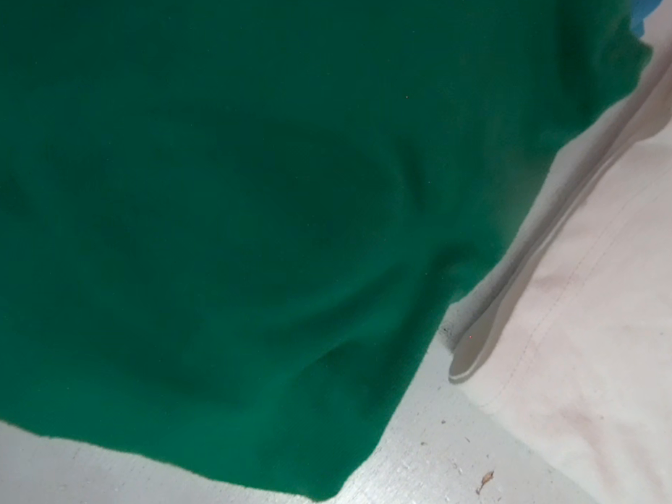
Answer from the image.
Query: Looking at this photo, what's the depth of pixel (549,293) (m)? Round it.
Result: 0.17 m
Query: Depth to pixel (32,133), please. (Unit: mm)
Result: 128 mm
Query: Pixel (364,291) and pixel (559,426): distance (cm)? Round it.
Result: 11 cm
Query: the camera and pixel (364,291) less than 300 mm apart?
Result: Yep
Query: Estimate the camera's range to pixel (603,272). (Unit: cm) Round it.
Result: 17 cm
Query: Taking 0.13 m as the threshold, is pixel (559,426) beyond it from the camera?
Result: Yep
